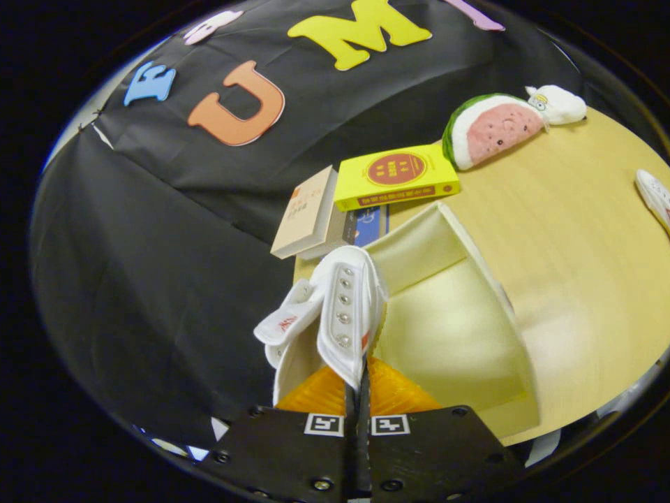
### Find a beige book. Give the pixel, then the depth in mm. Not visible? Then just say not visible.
(306, 212), 541 millimetres

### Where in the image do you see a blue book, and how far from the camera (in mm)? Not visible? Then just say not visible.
(370, 223), 484 millimetres

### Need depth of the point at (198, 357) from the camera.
Approximately 623 millimetres.

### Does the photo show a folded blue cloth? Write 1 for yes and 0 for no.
0

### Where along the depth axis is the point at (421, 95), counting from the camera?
Somewhere near 481 millimetres.

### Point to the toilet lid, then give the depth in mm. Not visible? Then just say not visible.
not visible

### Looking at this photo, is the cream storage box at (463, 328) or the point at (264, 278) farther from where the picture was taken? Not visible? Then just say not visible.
The point at (264, 278) is further.

